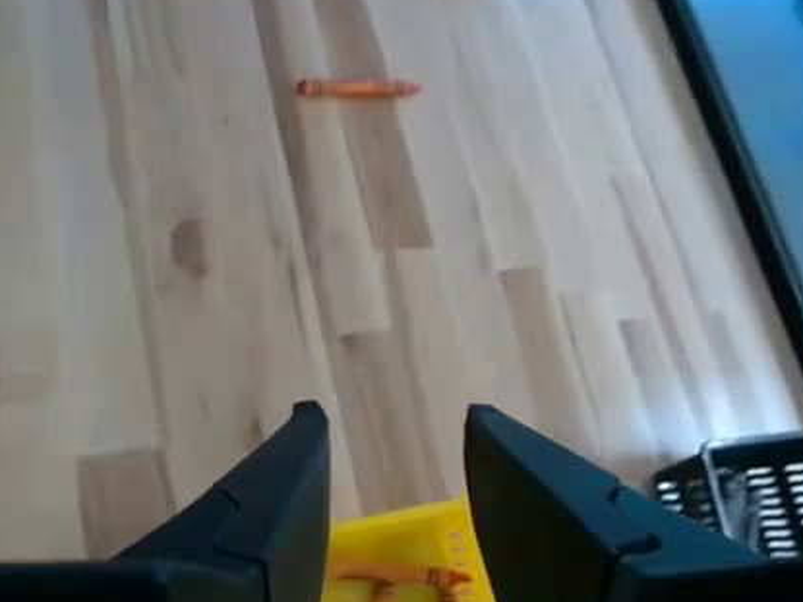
| tool tip to the yellow tray seen at (393, 554) along axis | 16.3 cm |
| in-hand camera vertical offset from the gripper's centerline to the yellow tray seen at (393, 554) | Down: 16.8 cm |
